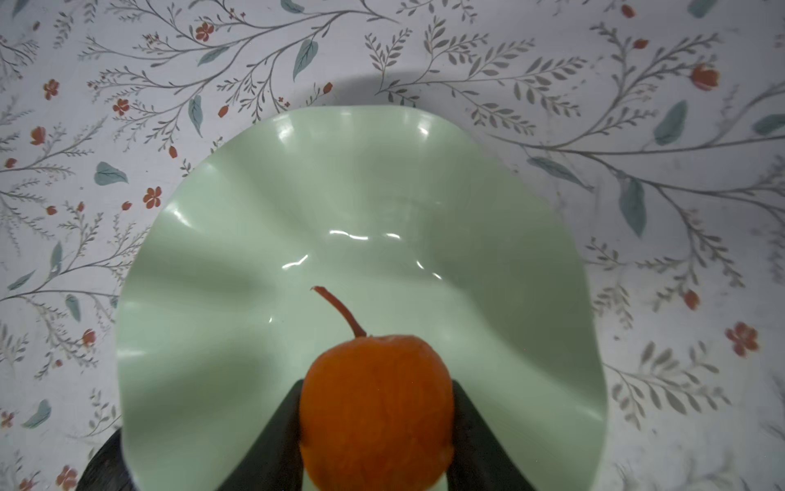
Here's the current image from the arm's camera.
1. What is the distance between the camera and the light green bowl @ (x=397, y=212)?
166mm
